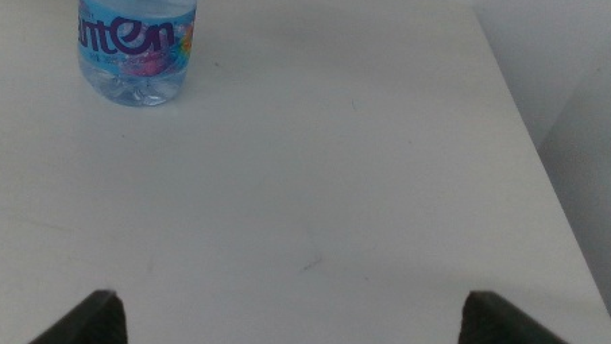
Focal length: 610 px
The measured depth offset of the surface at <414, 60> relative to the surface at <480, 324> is fifteen inches.
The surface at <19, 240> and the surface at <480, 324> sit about nine inches from each other.
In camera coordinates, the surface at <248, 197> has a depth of thirteen inches.
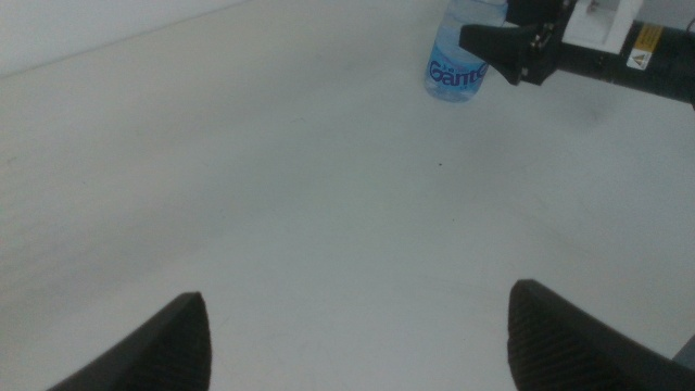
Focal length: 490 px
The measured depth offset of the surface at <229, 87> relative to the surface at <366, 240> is four inches.
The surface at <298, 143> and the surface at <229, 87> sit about five inches from each other.
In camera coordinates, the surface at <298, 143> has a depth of twenty inches.
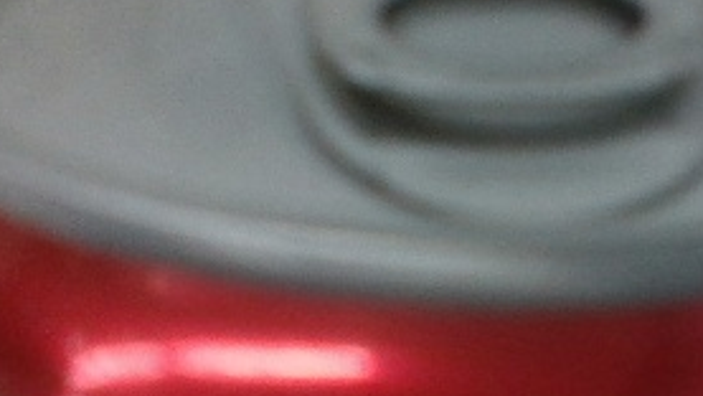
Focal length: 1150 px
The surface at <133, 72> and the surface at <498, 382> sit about three inches from each other.
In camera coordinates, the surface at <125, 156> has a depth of seven inches.
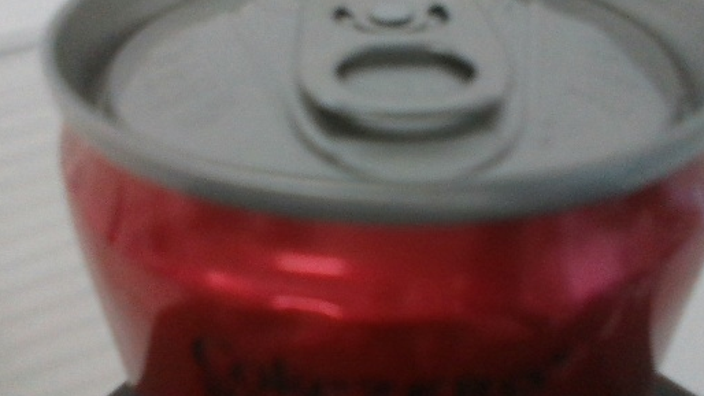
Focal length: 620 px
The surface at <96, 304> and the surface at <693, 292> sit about twelve inches from each other.
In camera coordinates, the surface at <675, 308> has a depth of thirteen inches.
